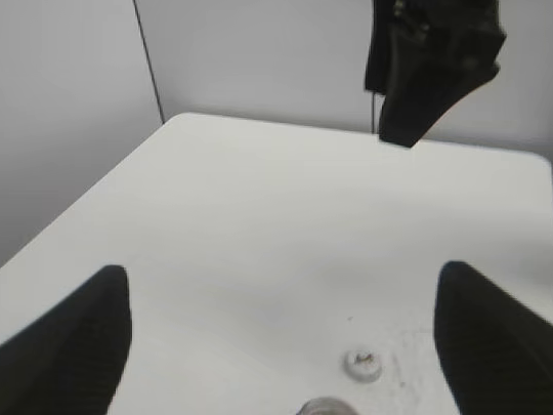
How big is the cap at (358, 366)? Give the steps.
True size ≈ 3.3 cm
Edge pixels: (343, 366), (381, 366)
Size in pixels = 381 − 343 = 38 px
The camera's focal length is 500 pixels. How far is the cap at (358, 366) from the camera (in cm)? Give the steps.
Distance from the camera = focal length × true size ÷ size in pixels = 500 × 3.3 ÷ 38 = 43.4 cm
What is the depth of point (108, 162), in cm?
83.2
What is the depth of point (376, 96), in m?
0.742
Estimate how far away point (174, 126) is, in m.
0.857
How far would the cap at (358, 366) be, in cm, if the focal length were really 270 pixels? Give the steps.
Distance from the camera = focal length × true size ÷ size in pixels = 270 × 3.3 ÷ 38 = 23.4 cm
